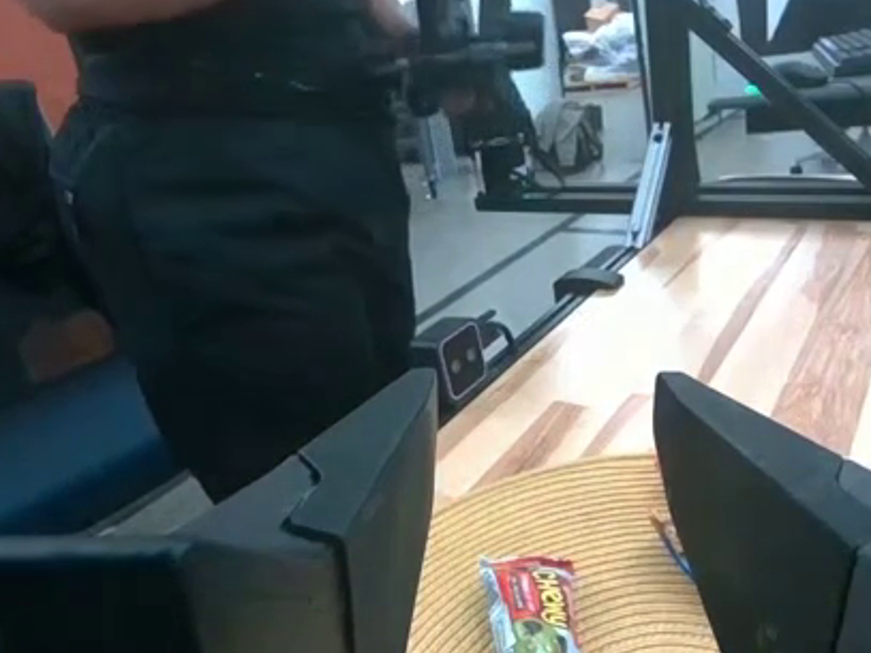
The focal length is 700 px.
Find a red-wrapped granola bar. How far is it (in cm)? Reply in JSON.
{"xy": [529, 583], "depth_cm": 28.6}
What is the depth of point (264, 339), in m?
0.491
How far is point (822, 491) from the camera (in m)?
0.067
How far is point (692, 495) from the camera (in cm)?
9.1
